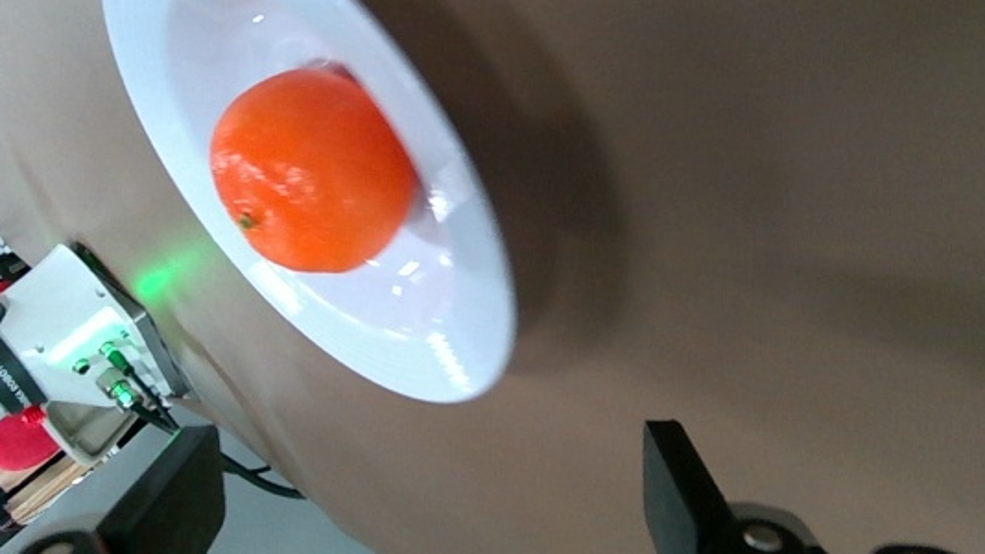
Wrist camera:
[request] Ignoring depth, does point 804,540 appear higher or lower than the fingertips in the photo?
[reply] lower
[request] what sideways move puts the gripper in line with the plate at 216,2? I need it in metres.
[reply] left 0.087 meters
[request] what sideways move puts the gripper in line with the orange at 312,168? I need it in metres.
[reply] left 0.043 meters
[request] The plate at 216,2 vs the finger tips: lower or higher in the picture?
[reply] higher
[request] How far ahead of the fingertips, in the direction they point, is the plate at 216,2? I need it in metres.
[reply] 0.116 meters
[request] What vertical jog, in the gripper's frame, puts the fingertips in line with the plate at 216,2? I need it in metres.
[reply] up 0.111 meters
